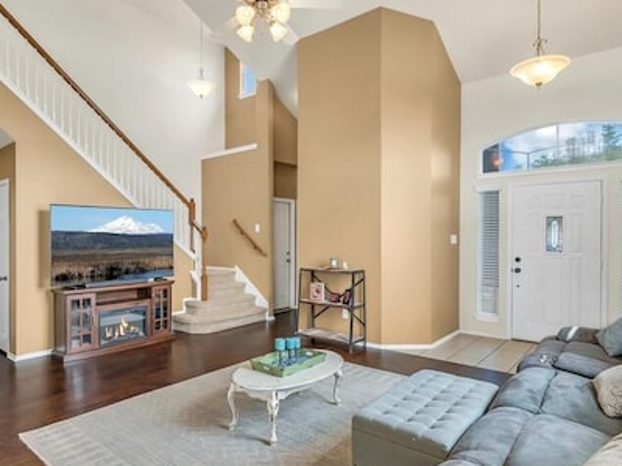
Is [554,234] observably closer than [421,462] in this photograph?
No

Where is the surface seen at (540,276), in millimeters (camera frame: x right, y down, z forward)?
(2821, 558, 5673)

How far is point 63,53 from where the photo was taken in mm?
6171

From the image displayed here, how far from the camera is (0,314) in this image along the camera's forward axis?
184 inches

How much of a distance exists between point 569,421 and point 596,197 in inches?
156

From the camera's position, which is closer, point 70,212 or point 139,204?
point 70,212

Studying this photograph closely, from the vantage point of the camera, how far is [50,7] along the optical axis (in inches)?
238

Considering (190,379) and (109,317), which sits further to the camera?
(109,317)

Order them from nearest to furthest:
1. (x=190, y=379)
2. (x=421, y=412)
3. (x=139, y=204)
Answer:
(x=421, y=412)
(x=190, y=379)
(x=139, y=204)

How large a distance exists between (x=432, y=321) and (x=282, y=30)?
3.69 meters

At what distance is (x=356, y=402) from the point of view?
3.48 m

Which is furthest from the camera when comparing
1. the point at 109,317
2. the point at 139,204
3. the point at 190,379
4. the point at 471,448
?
the point at 139,204

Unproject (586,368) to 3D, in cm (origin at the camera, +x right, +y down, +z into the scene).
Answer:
(182, 91, 305)

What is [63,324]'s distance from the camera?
4448 mm

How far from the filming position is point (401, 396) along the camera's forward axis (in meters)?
2.58

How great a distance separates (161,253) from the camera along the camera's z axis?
5.60 metres

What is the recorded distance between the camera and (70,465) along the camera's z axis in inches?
93.5

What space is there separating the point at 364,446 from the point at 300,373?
884mm

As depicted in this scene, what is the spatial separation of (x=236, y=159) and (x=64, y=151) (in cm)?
308

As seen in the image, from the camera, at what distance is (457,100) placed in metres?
6.08

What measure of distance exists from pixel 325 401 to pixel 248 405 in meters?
0.63

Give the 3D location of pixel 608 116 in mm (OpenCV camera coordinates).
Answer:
(3307, -1304, 5269)

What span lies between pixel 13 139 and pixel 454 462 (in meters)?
4.97
